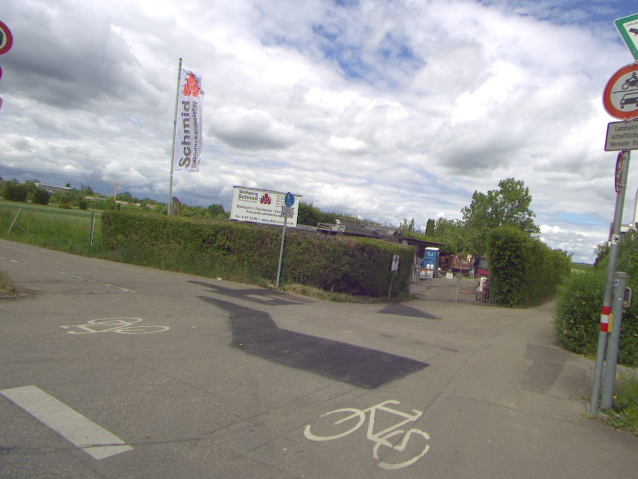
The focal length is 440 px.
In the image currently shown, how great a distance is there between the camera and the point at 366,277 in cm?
1483

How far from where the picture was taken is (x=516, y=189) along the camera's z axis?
5151 cm

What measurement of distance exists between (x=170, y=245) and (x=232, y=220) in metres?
2.60

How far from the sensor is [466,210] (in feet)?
180

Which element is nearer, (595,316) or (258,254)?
(595,316)

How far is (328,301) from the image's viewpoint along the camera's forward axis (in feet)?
43.4

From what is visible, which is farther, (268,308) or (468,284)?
(468,284)

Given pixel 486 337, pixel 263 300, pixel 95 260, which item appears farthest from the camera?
pixel 95 260

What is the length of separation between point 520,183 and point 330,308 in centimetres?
4441

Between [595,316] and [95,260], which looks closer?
[595,316]

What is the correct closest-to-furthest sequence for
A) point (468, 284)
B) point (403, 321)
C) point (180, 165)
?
point (403, 321)
point (180, 165)
point (468, 284)

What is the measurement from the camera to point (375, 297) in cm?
1593

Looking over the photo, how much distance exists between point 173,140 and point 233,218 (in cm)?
409

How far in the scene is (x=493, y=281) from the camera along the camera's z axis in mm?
21377

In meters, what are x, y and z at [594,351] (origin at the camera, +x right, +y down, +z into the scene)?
(5.36, 2.09, 8.10)

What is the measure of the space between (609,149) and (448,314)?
9008mm

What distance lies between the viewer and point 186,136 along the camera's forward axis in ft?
60.8

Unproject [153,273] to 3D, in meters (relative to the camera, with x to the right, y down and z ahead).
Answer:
(-5.30, 1.06, 14.91)

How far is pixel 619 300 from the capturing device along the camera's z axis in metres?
4.58

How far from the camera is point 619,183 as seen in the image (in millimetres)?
4292

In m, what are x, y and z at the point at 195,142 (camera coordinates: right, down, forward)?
(-4.93, -3.75, 18.49)

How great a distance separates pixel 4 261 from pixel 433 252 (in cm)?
3221

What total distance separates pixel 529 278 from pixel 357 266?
1177 centimetres
